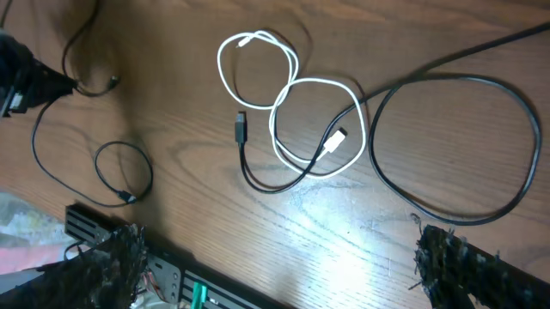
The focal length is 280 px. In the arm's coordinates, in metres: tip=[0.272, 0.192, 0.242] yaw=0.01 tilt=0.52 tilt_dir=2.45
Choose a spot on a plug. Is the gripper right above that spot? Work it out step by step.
Plug: pixel (241, 132)
Where the gripper would land: (360, 162)
Offset right in the picture ≈ -0.154 m
Offset up in the picture ≈ 0.033 m
Picture right, in the arm's axes = (cos(yaw), sin(yaw)) = (cos(0.01), sin(0.01)) = (1.000, 0.010)
Picture up, in the arm's axes = (-sin(yaw), cos(yaw)) = (-0.010, 1.000)
Move = offset right * picture right + offset up * picture up = -0.154 * (1.000, 0.010) + 0.033 * (-0.010, 1.000) = (-0.154, 0.031) m
New position = tip + move = (0.272, 0.192) + (-0.154, 0.031) = (0.118, 0.223) m
Distance to move = sqrt((-0.154)^2 + 0.031^2) = 0.157 m
Lined up (within 0.02 m)? 0.157 >= 0.02, so no
